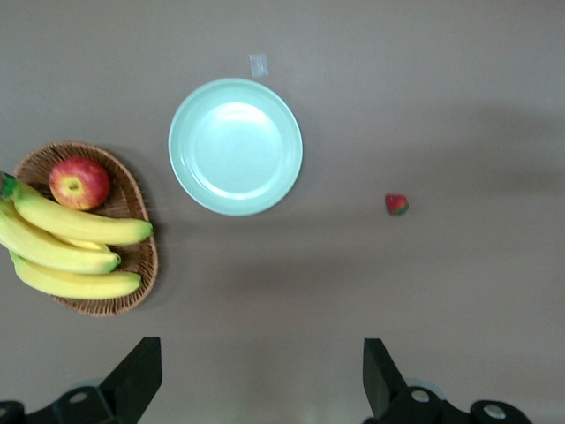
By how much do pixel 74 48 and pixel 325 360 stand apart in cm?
63.9

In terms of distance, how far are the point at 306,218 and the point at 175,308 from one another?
0.273 meters

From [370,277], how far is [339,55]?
0.352 meters

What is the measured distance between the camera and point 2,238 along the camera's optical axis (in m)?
0.450

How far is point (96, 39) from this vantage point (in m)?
0.495

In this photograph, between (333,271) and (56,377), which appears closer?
(333,271)

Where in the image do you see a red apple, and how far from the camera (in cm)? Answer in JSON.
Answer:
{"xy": [80, 183], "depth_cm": 46.7}

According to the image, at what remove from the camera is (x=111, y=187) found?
0.524 m

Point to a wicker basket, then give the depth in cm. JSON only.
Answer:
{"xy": [142, 266], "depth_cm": 54.5}

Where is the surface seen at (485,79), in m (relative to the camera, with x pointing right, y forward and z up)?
(0.298, 0.505, 0.202)

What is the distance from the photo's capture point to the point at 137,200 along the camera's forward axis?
514 mm

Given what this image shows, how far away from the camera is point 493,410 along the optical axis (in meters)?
0.095

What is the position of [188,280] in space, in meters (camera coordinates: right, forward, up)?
(-0.162, 0.573, -0.108)

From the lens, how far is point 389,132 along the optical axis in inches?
20.55

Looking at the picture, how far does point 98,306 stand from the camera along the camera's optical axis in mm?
552

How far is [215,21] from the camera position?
19.28 inches

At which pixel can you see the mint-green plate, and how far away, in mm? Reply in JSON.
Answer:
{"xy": [236, 146], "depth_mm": 522}

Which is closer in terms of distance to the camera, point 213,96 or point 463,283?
point 213,96

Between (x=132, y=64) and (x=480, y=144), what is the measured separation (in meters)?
0.540

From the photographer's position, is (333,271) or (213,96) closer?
(213,96)
